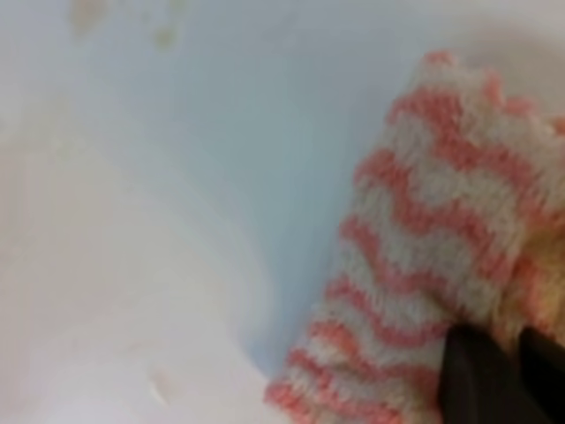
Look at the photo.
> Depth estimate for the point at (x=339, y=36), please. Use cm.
19.8
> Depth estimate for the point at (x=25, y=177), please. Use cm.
23.0
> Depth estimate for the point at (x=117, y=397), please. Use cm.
21.6
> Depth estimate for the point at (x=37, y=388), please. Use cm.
22.5
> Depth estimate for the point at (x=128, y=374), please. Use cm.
21.5
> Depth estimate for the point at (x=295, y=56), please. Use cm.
20.1
